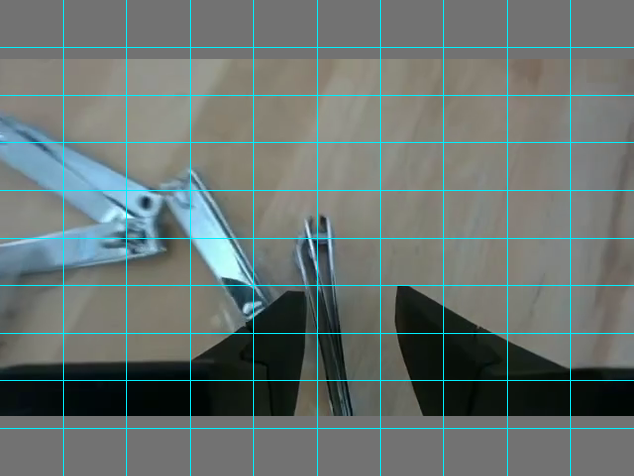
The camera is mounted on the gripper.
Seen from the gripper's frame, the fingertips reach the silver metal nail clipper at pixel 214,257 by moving 5.2 cm to the left, 0.5 cm up and 2.1 cm forward.
